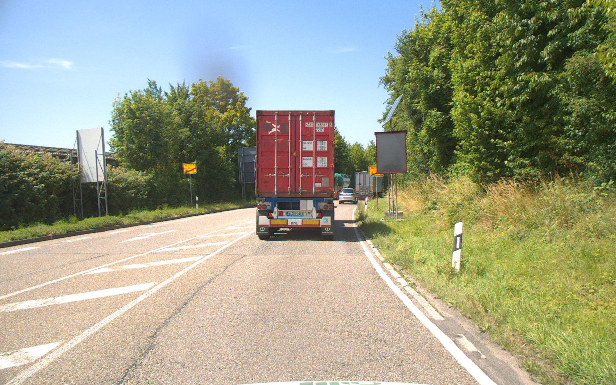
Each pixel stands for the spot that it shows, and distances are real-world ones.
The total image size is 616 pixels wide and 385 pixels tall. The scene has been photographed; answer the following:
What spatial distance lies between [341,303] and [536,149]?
968 cm

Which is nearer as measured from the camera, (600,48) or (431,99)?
(600,48)

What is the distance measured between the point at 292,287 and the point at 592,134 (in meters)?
7.34

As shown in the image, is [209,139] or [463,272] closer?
[463,272]

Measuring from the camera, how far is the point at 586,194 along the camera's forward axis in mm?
11258

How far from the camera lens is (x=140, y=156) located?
1301 inches

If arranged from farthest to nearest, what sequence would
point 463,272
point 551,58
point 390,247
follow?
point 390,247 > point 551,58 > point 463,272

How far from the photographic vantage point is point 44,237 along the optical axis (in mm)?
16056

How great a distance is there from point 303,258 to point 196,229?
9459 mm

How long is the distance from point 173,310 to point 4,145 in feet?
54.7

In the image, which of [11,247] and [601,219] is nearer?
[601,219]

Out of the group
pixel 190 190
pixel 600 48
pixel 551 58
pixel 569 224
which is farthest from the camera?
pixel 190 190

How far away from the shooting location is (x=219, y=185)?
156ft

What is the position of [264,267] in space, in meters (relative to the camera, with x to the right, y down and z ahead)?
(-0.96, 1.48, 10.31)

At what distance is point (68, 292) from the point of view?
763cm

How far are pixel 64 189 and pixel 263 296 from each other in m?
18.1

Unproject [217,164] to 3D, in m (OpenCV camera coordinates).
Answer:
(-8.95, -2.21, 48.62)

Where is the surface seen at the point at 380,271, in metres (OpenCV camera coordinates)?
(1.29, 1.48, 9.84)

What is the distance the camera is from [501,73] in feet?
44.0

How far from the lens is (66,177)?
22393mm

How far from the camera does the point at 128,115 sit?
3359 centimetres

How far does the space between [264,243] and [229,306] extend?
27.6ft

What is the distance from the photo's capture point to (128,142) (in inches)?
1277
